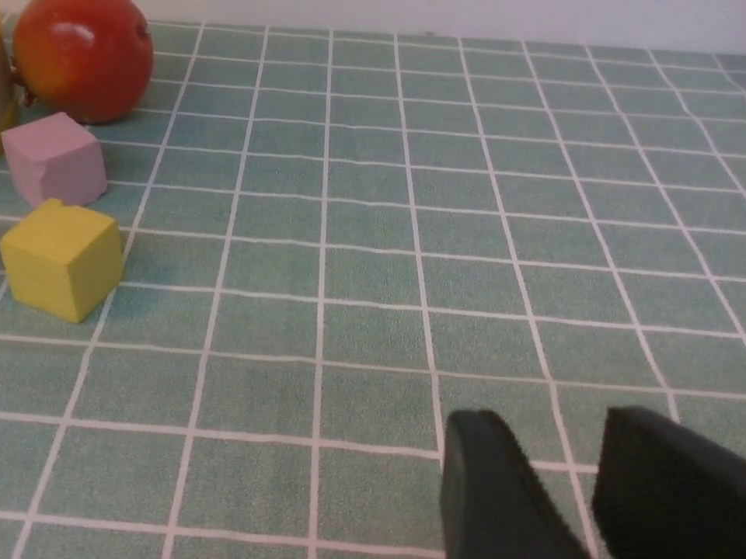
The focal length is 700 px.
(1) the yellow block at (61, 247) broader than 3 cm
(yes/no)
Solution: yes
